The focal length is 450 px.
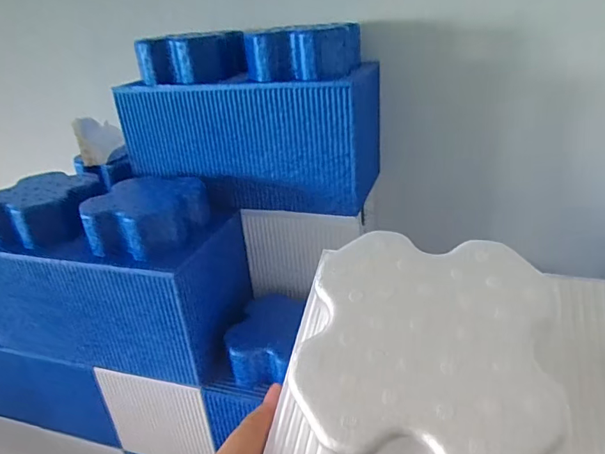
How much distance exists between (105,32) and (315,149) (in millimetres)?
1528

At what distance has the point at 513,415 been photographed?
0.184 m

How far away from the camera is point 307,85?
18.83 inches

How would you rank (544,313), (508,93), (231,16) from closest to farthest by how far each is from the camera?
(544,313)
(508,93)
(231,16)

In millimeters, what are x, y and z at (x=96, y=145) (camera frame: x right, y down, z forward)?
(-291, -115, 640)

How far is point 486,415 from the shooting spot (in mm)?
186

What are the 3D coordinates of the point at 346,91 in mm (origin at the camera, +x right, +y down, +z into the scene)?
(45, -139, 466)

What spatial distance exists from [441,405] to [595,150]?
18.68 inches

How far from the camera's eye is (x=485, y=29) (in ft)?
1.756

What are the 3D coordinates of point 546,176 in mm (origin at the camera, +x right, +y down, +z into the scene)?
(298, -62, 555)

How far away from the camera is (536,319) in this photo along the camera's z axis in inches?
8.16

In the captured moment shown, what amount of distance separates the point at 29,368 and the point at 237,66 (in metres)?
0.661

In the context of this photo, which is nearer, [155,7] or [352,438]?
[352,438]

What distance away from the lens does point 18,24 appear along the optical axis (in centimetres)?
147.9

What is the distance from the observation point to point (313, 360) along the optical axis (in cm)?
21.3

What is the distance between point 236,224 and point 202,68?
0.190 m

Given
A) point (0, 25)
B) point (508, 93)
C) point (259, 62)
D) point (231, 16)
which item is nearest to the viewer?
point (259, 62)

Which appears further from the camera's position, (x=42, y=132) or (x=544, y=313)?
(x=42, y=132)

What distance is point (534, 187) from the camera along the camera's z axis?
1.860 ft

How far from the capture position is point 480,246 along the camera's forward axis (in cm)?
23.7

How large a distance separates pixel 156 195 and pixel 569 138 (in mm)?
482

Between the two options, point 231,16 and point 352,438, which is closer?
point 352,438

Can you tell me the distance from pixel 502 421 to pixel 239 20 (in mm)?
2096
